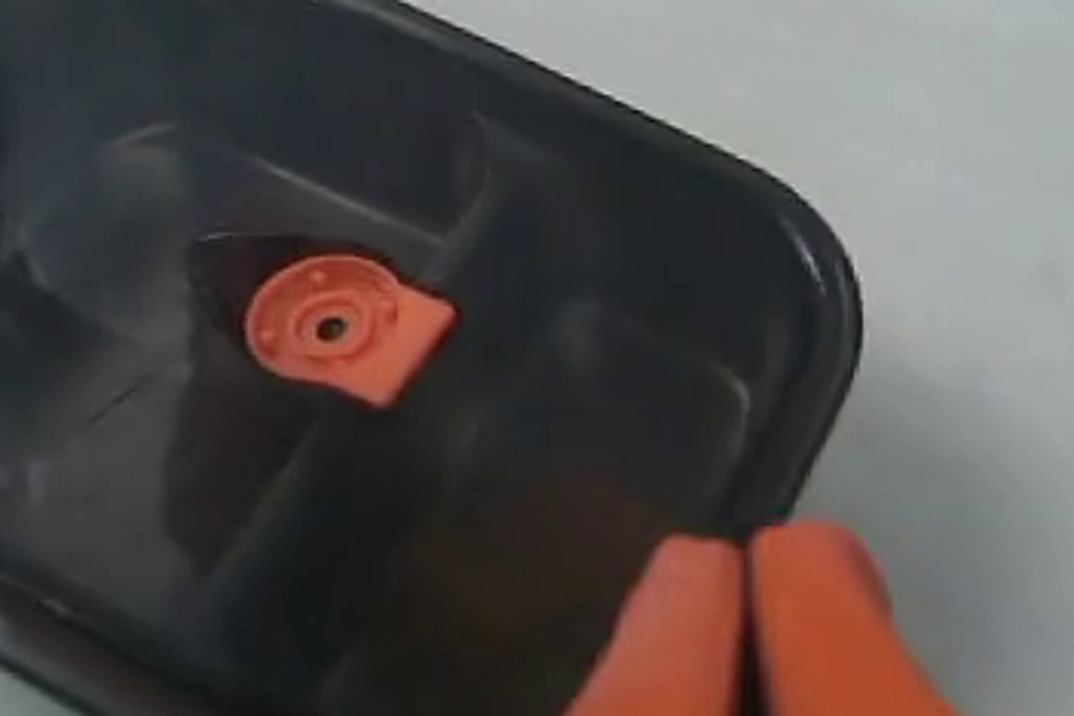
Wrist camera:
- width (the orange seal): 3.7 cm
